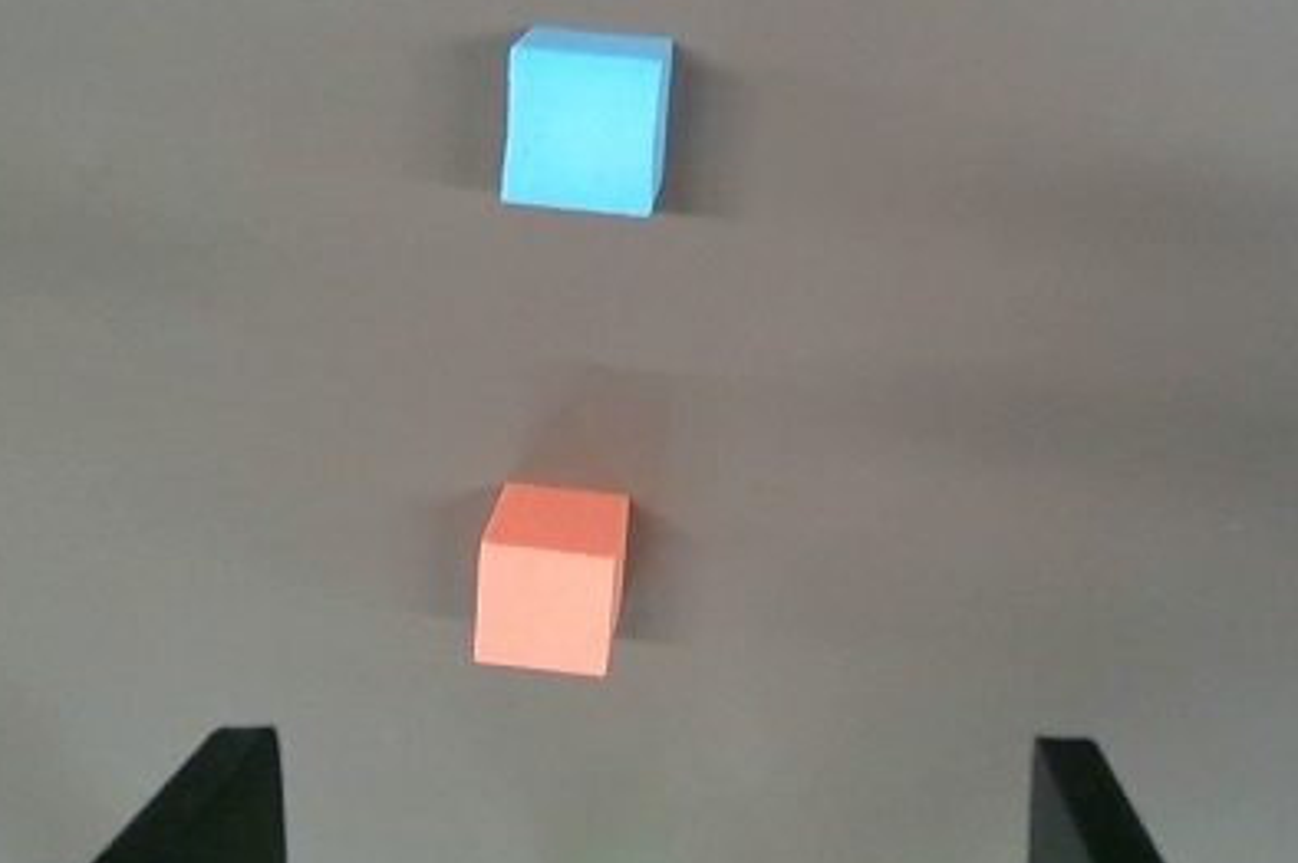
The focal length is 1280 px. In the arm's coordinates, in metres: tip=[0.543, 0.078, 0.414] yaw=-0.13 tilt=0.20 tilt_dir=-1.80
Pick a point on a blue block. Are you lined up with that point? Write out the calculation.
Blue block: at (588, 120)
Going straight down, the gripper lands at: (735, 146)
Error right in the image ≈ -0.055 m
Error up in the image ≈ 0.023 m
Image right, in the arm's axes = (cos(yaw), sin(yaw)) = (cos(-0.13), sin(-0.13)) = (0.992, -0.130)
Image up, in the arm's axes = (-sin(yaw), cos(yaw)) = (0.130, 0.992)
Move = error right · image right + error up · image up = -0.055 · (0.992, -0.130) + 0.023 · (0.130, 0.992) = (-0.052, 0.030) m
Target = tip + move = (0.543, 0.078) + (-0.052, 0.030) = (0.491, 0.108) m
Length of the move = √((-0.052)² + 0.030²) = 0.060 m
Lined up (within 0.02 m)? 0.060 ≥ 0.02, so no
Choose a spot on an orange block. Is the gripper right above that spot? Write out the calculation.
Orange block: at (558, 581)
Going straight down, the gripper lands at: (735, 146)
Error right in the image ≈ -0.081 m
Error up in the image ≈ -0.185 m
Image right, in the arm's axes = (cos(yaw), sin(yaw)) = (cos(-0.13), sin(-0.13)) = (0.992, -0.130)
Image up, in the arm's axes = (-sin(yaw), cos(yaw)) = (0.130, 0.992)
Move = error right · image right + error up · image up = -0.081 · (0.992, -0.130) + (-0.185) · (0.130, 0.992) = (-0.104, -0.173) m
Target = tip + move = (0.543, 0.078) + (-0.104, -0.173) = (0.439, -0.095) m
Length of the move = √((-0.104)² + (-0.173)²) = 0.202 m
Lined up (within 0.02 m)? 0.202 ≥ 0.02, so no
